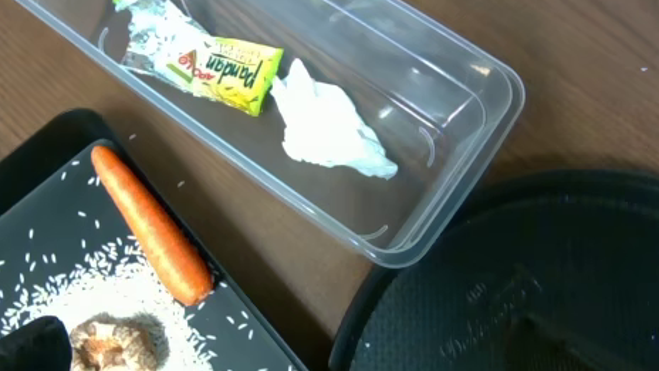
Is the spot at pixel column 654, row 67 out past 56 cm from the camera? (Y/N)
N
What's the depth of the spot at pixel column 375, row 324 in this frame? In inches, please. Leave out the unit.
12.2
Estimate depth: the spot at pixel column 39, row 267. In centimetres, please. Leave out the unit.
31.5
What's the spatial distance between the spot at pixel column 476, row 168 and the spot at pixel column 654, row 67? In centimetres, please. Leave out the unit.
21.4
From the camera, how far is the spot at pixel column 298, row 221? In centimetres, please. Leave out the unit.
33.3
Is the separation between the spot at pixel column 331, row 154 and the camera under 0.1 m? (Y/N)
N
